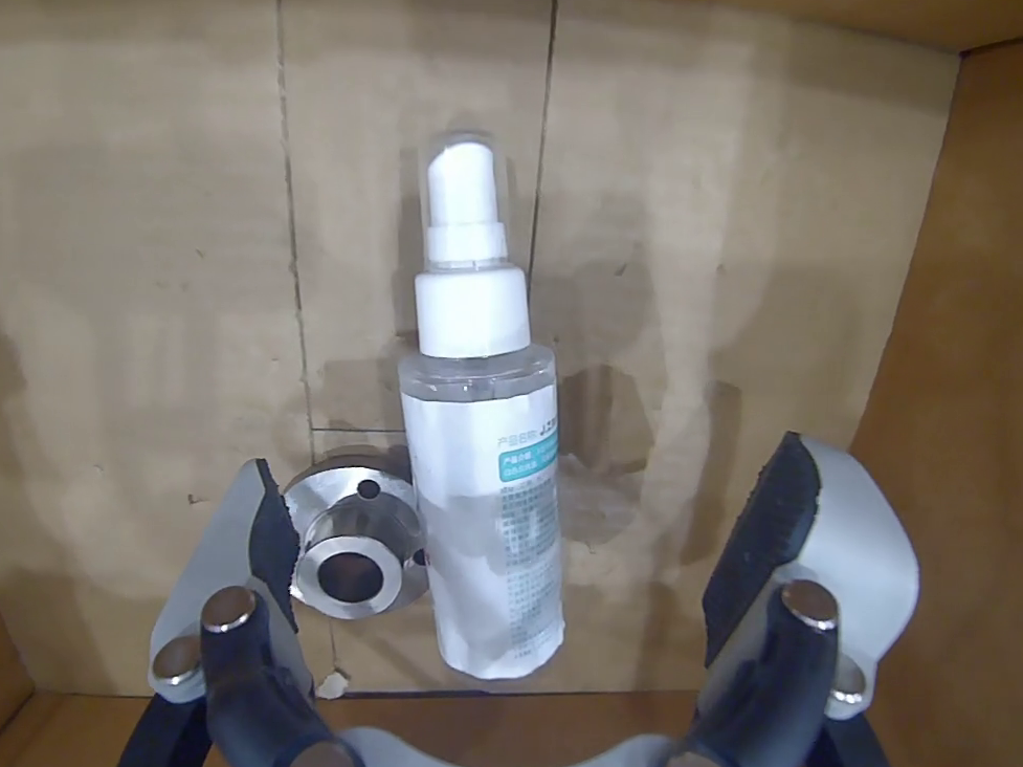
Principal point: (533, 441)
Estimate where the spray bottle is relative to the camera in 3D, returning x, y, z in centimeters with axes x right, y down, z forward.
[-0.8, -1.3, 11.1]
Relative to the camera, what is the 3D location of the round metal flange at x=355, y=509? Give three values in centimeters along the axes x right, y down, z forward.
[-4.6, 1.7, 14.7]
